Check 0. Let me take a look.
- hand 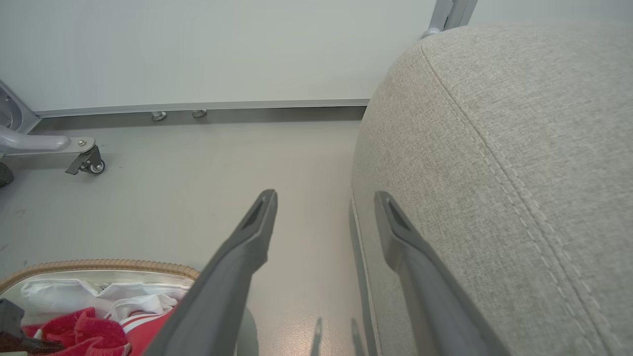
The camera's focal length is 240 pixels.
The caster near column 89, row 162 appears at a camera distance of 20.8 in.
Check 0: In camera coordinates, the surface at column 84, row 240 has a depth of 18.1 in.
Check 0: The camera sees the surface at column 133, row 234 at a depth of 18.4 in.
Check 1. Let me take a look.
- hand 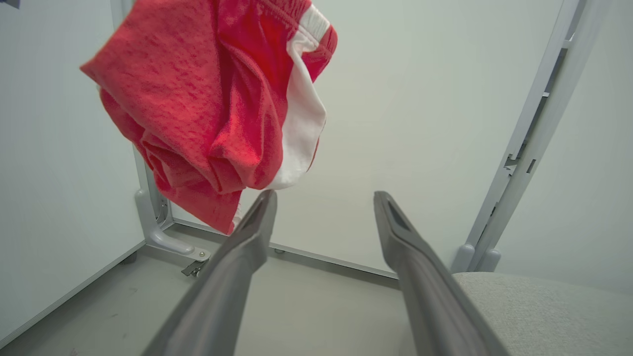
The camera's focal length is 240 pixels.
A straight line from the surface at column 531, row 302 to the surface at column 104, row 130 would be 35.7 in long.
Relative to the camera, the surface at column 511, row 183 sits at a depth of 23.7 in.
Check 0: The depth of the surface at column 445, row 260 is 5.6 in.
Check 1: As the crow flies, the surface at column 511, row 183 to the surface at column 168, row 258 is 40.8 in.
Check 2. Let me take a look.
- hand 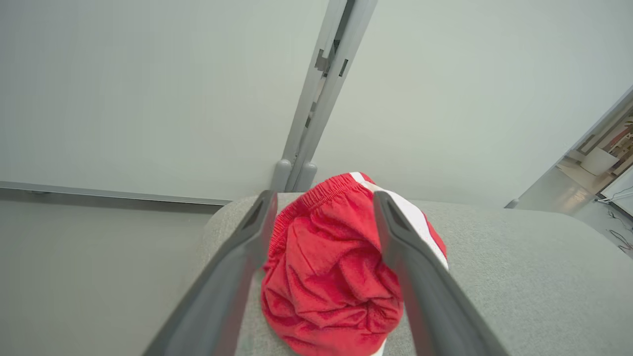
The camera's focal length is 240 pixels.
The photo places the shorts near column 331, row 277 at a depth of 7.5 in.
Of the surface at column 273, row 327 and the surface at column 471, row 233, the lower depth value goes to the surface at column 273, row 327.
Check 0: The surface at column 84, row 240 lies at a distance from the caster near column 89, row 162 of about 7.1 in.
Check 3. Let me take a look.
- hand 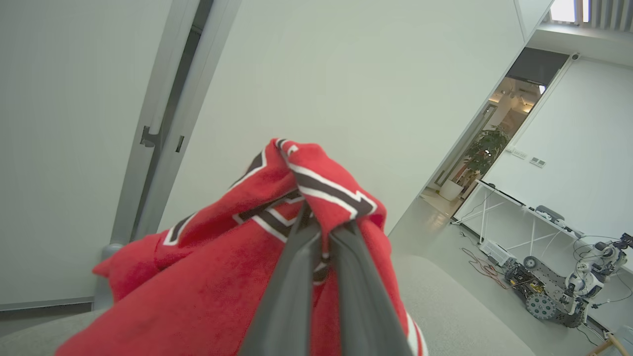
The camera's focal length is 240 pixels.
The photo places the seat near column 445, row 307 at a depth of 28.2 in.
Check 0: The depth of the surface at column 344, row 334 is 14.3 in.
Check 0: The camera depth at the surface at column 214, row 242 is 17.9 in.
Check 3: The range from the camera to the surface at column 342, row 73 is 21.3 in.
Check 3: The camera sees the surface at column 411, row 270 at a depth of 32.6 in.
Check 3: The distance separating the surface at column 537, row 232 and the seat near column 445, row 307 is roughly 109.7 in.
